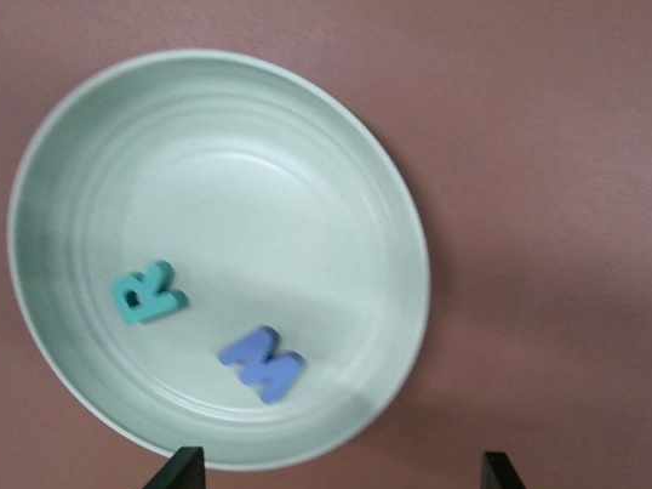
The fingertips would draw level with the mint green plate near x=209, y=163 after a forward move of 7.2 cm.
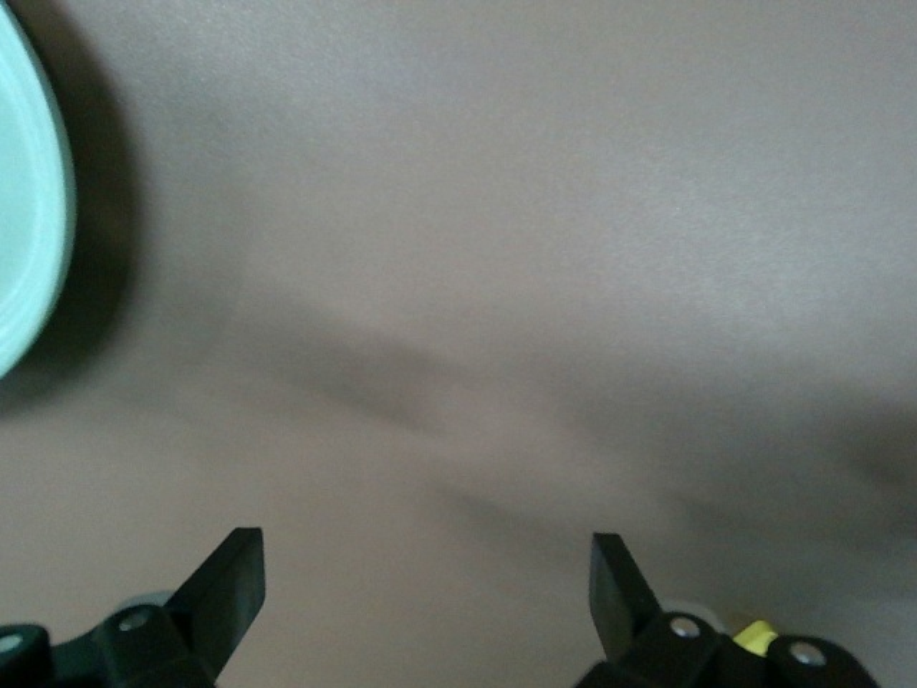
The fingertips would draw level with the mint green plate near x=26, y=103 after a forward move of 2.3 cm.
